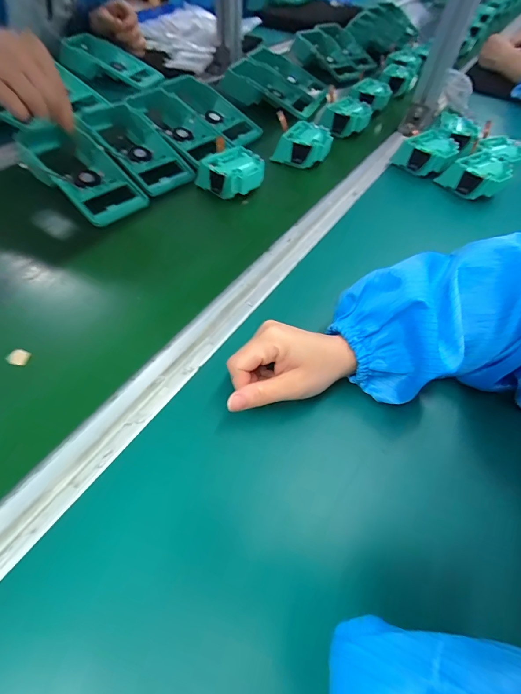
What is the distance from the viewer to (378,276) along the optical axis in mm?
299

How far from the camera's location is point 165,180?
0.486m

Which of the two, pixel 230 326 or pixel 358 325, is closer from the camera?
pixel 358 325

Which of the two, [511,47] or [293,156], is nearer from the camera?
[293,156]

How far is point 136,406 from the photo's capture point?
288mm

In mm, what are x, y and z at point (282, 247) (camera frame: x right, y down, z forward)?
(27, -122, 425)

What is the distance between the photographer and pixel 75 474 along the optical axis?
0.253 m

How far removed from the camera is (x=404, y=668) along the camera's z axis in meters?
0.108

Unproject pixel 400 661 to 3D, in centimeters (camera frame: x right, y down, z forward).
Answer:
(4.4, 9.9, 11.0)

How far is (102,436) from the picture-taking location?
0.890ft

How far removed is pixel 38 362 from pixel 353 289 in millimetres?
716

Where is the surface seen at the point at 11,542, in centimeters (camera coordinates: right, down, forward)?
(-16.2, 12.7, 22.6)

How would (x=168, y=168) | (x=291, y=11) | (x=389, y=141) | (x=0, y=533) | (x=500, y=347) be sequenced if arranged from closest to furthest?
1. (x=0, y=533)
2. (x=500, y=347)
3. (x=168, y=168)
4. (x=389, y=141)
5. (x=291, y=11)

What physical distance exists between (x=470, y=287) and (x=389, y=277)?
7.5cm

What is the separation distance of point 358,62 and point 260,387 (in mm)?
967

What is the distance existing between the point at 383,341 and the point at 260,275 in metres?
0.170

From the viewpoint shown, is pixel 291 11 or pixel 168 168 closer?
pixel 168 168

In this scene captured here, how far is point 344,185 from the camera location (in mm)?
517

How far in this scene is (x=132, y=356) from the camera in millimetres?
824

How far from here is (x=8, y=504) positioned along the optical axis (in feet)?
0.783

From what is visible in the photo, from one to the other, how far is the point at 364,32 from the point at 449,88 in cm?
48.9

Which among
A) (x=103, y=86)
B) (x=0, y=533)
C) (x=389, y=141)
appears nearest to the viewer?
(x=0, y=533)

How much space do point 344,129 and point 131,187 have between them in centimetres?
39.1
